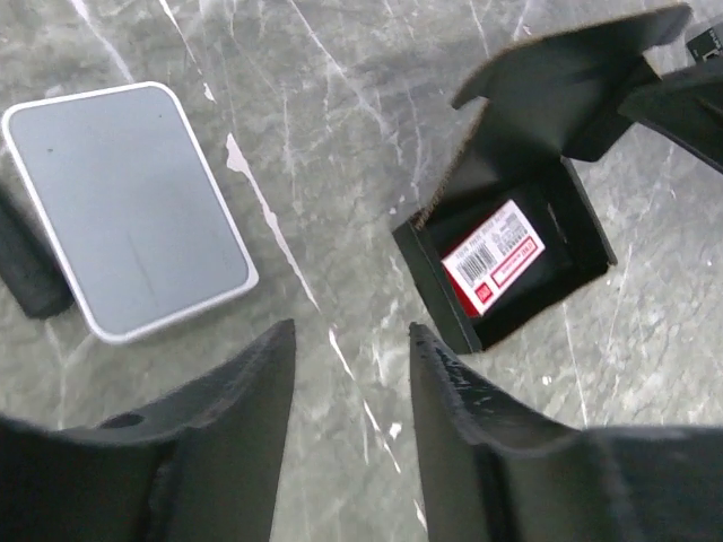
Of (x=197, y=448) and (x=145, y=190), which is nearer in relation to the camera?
(x=197, y=448)

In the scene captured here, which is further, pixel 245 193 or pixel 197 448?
pixel 245 193

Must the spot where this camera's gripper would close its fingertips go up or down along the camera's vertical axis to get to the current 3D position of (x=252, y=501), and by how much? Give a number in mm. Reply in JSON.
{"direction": "down", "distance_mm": 30}

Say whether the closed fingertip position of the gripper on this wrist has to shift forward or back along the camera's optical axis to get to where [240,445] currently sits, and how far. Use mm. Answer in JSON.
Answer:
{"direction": "back", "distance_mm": 57}

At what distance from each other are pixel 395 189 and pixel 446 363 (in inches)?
7.72

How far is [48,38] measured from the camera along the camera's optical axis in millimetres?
227

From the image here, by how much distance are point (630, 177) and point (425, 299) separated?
232 mm

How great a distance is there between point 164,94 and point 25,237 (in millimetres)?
84

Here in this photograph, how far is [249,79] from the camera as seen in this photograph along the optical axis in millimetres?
266

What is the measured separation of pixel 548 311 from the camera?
0.32 metres

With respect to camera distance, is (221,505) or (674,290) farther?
(674,290)

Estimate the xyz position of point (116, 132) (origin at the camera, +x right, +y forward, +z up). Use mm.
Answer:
(-104, 209, 59)

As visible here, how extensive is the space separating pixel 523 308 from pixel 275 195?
0.16 metres

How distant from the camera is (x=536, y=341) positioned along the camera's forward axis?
1.016 feet

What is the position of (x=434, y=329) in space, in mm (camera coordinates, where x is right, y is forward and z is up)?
(42, 281, -33)

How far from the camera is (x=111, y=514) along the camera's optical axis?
0.05 metres

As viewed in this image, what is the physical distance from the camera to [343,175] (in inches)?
10.93

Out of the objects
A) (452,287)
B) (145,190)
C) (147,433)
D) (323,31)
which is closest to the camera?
(147,433)

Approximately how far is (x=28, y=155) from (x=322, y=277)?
0.14 m

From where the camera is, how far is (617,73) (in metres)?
0.24

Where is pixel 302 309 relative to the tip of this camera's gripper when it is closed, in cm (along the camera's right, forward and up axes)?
(-2.7, 10.1, -0.1)

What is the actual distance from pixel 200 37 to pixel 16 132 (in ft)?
0.35

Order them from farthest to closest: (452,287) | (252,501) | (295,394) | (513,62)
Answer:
1. (452,287)
2. (295,394)
3. (513,62)
4. (252,501)

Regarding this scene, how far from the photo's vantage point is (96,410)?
20.3 cm

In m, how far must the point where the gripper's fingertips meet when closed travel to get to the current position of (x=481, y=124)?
0.12

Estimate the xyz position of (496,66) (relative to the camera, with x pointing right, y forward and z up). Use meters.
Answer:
(0.050, 0.178, 0.076)

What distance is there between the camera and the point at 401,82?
12.21 inches
